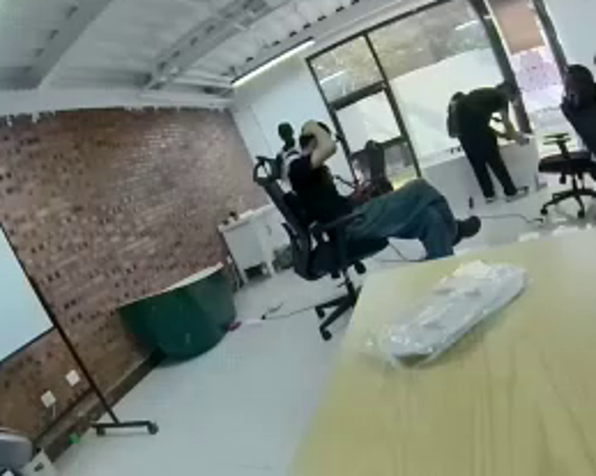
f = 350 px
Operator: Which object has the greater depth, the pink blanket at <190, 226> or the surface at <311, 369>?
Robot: pink blanket not found
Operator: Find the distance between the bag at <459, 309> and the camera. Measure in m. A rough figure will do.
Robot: roughly 0.5 metres
